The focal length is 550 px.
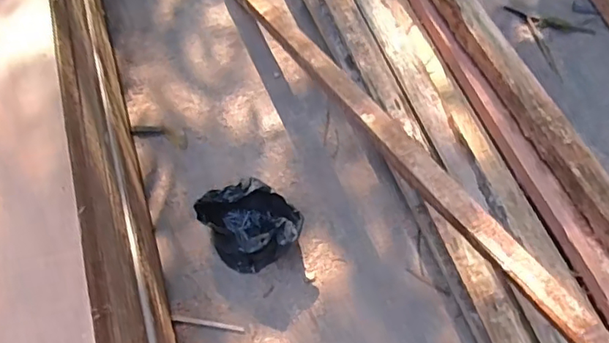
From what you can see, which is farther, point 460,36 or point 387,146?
point 460,36

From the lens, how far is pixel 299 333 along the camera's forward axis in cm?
102.1

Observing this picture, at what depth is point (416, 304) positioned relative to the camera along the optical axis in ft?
3.338

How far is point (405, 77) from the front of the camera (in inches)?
42.54

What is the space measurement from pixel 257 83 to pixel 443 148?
47.4 cm

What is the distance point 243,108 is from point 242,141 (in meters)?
0.085

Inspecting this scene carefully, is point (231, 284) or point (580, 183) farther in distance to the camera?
point (231, 284)

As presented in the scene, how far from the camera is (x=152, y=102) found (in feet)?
4.129

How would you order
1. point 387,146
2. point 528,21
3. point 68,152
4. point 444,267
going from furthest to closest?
point 528,21 → point 444,267 → point 387,146 → point 68,152

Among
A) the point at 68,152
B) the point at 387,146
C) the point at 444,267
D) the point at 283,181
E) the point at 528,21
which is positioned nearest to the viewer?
the point at 68,152

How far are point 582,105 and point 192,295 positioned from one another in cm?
92.9

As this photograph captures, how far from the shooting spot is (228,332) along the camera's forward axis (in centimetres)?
102.7

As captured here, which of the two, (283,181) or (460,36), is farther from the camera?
(283,181)

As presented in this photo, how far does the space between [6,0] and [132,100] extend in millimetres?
436

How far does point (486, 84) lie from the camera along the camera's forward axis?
1025mm

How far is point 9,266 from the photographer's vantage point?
0.685 meters

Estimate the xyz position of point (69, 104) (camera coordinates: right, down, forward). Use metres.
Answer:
(-0.345, -0.098, 0.802)

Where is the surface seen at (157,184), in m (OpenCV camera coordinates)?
(-0.316, 0.027, 1.170)

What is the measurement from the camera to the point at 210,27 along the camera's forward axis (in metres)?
1.346

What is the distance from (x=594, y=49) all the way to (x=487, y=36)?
396 mm

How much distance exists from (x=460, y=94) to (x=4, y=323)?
2.831 ft

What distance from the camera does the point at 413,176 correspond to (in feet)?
2.606

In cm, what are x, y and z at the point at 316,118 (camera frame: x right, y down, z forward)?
(2.7, -11.9, 122.4)
